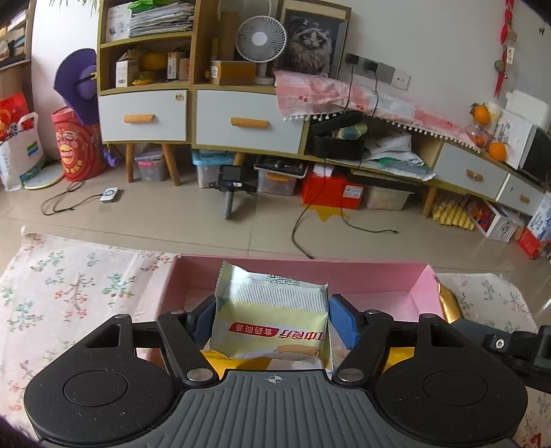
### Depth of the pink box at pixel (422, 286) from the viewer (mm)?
242 millimetres

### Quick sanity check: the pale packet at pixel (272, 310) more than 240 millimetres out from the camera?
no

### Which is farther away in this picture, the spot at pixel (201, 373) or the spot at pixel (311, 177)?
the spot at pixel (311, 177)

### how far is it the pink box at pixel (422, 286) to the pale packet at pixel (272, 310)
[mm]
191 millimetres

